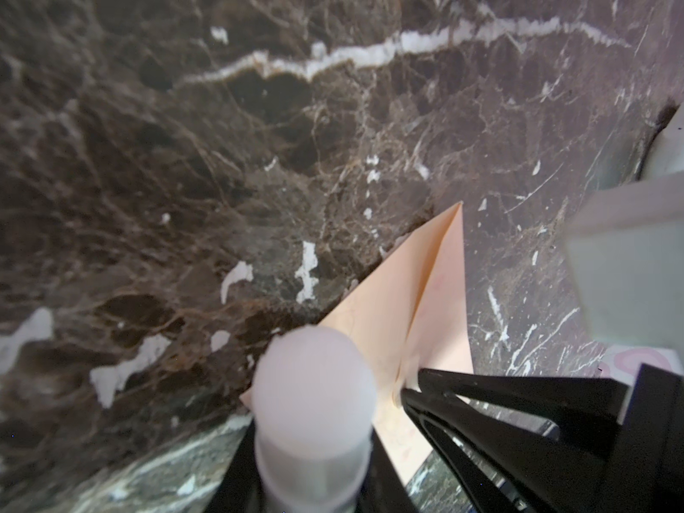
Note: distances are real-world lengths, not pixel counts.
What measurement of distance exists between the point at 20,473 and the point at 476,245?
0.614 feet

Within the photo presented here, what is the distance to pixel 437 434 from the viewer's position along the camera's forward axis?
14.6cm

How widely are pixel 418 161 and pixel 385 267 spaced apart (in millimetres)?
40

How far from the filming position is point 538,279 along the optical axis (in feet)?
0.786

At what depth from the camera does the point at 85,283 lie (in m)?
0.058

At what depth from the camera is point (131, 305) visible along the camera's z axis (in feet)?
0.212

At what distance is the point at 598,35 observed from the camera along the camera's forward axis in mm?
175

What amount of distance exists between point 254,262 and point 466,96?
0.340ft

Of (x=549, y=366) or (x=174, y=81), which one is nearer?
(x=174, y=81)

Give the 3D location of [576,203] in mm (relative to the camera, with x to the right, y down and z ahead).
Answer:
(173, -37, 237)

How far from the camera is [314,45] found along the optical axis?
7.5 cm

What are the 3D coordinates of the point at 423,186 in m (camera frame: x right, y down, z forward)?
(0.032, -0.026, 0.120)

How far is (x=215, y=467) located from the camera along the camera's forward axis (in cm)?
9.6

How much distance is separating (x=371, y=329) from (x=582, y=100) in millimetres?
183

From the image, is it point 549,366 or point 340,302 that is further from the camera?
point 549,366

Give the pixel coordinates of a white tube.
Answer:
(314, 390)

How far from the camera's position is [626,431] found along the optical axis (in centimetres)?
10.2

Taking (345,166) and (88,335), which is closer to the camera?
(88,335)
